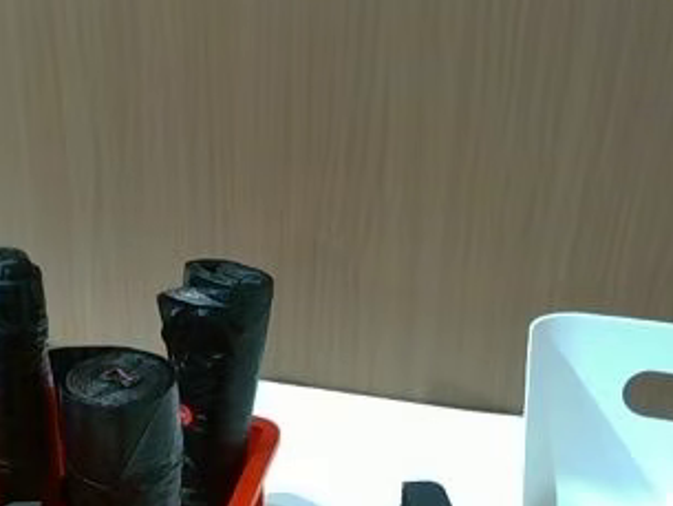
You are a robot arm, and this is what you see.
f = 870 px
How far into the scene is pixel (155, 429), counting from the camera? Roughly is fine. 323 mm
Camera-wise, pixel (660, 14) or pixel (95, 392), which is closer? pixel (95, 392)
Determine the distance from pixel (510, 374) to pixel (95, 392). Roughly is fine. 373 mm
